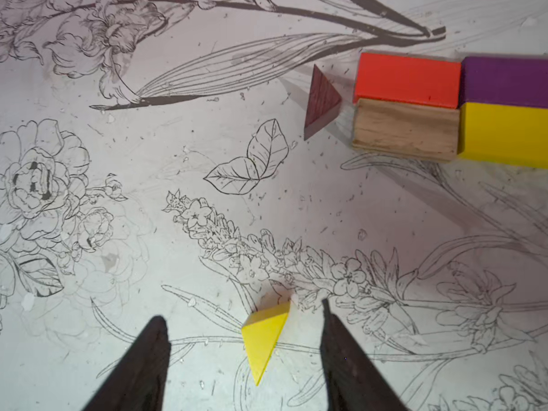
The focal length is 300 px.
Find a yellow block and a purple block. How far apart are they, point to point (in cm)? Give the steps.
Yellow block: pixel (510, 135), depth: about 17.9 cm
Purple block: pixel (498, 80), depth: about 18.6 cm
Gap in the image plane: about 3.2 cm
Depth gap = 18.6 - 17.9 = 0.7 cm
Distance = sqrt(gap in the image plane^2 + depth gap^2) = sqrt(3.2^2 + 0.7^2) = 3.3 cm
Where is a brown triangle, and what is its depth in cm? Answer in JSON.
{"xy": [324, 99], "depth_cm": 19.0}
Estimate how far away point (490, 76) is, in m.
0.188
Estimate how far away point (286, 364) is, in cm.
19.1
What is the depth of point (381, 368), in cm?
18.1
